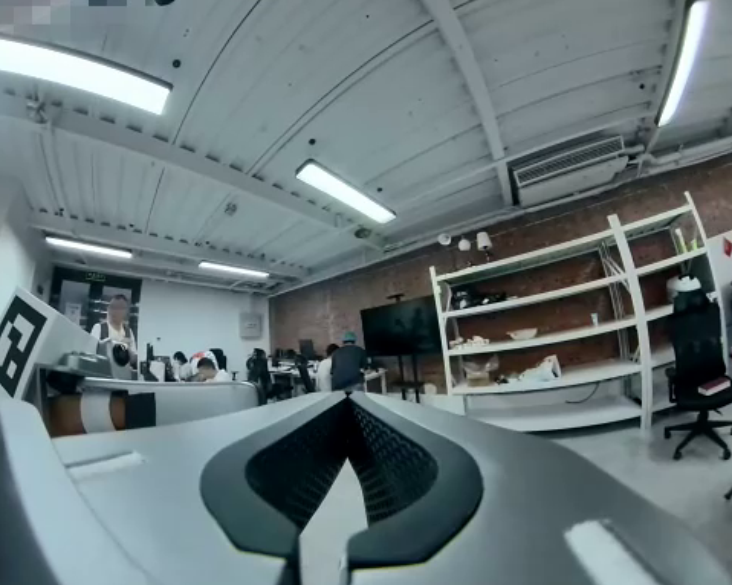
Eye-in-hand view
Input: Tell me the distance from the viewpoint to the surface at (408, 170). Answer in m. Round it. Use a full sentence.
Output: The estimated depth of the surface at (408, 170) from the camera is 2.19 m.
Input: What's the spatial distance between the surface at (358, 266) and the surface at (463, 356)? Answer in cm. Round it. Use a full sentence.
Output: The segment joining the surface at (358, 266) and the surface at (463, 356) has a length of 222 cm.
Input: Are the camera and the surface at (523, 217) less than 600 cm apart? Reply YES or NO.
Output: YES
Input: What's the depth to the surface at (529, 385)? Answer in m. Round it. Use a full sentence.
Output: Looking through the camera, the surface at (529, 385) is about 1.93 m away.
